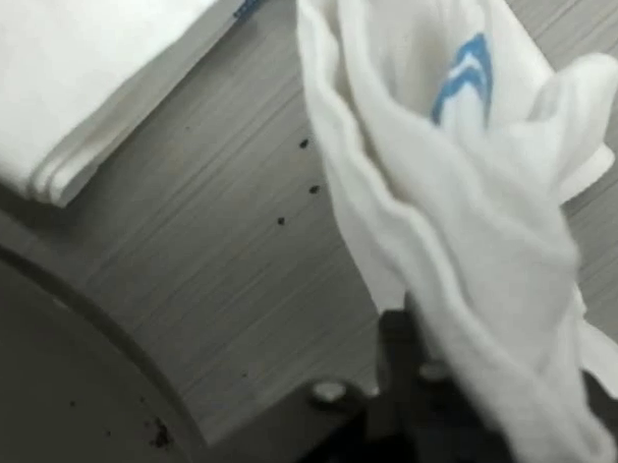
- is the camera less than 22 cm away from pixel [298, 327]
(Y/N)
= N
- Next: depth of pixel [310, 159] minus depth of pixel [290, 407]. In cm, please. Digits only.
= 15.4
- Along the viewing direction, how far away is pixel [162, 297], in cm? Digits only.
= 29.8
- Out of pixel [152, 348] and pixel [52, 289], which is closer in?
= pixel [52, 289]
- How far does the camera sit from pixel [270, 280], in cm? Digits only.
= 28.9
